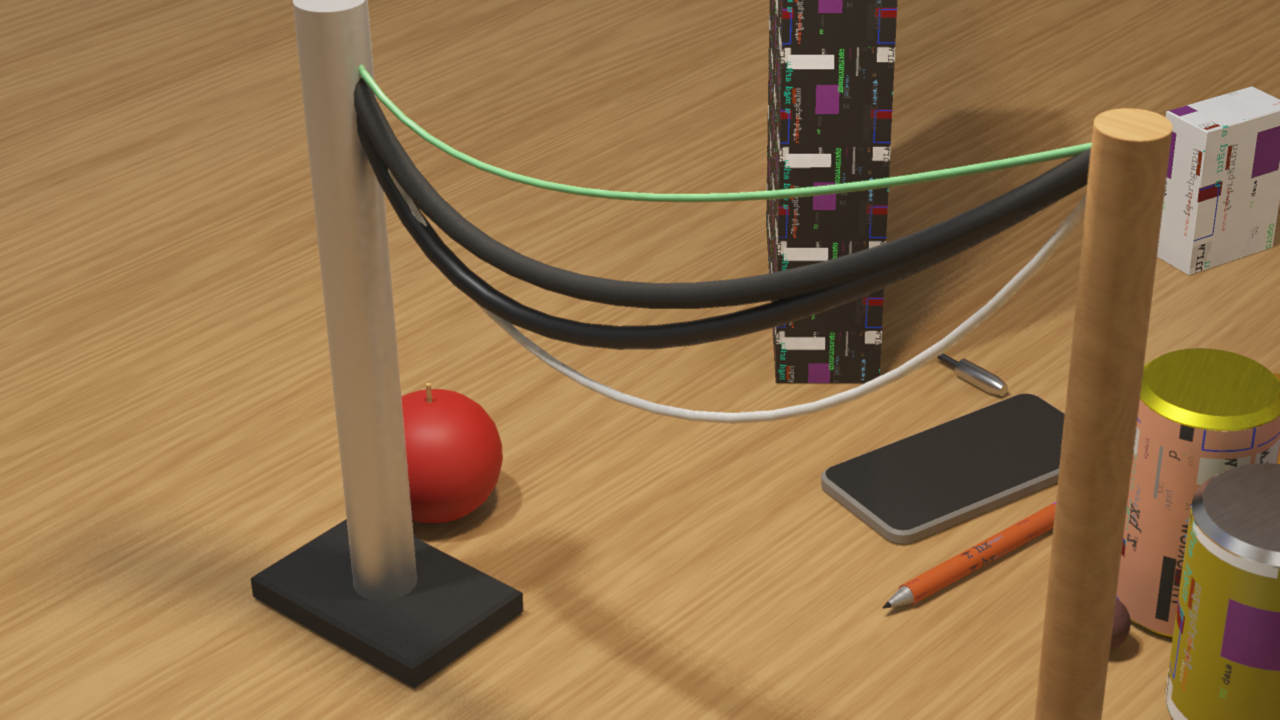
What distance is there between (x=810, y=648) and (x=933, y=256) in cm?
32.7

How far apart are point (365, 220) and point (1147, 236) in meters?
0.368

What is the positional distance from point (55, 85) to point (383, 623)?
0.724 m

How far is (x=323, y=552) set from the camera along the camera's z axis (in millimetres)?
1041

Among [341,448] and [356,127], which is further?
[341,448]

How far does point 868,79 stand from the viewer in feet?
3.614

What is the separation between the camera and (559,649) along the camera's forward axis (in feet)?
3.274

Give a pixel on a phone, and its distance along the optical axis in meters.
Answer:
(952, 469), 1.106 meters

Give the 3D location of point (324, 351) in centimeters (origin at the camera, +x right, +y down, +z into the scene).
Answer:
(-18.0, -0.5, 123.4)

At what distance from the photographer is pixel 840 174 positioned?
112.9 cm

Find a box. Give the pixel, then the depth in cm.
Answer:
[1221, 180], 127.0 cm

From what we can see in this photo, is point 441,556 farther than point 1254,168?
No

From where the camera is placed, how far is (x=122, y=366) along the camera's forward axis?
4.014 feet

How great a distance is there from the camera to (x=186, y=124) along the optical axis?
4.935 feet

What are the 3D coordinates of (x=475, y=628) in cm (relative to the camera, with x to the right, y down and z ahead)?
(-7.5, 12.3, 99.4)

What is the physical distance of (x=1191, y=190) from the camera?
127.1 centimetres

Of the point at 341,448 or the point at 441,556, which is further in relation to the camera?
the point at 441,556

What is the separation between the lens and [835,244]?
115.0 centimetres

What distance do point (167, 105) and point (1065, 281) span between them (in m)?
0.649
